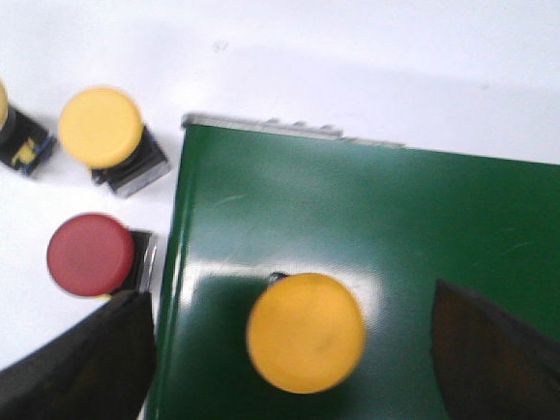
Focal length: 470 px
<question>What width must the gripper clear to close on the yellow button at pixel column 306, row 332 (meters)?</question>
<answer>Approximately 0.042 meters</answer>
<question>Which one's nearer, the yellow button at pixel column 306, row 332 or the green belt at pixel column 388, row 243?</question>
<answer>The yellow button</answer>
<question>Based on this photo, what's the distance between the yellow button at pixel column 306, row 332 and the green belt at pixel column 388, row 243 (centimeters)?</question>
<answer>Approximately 9.0 centimeters</answer>
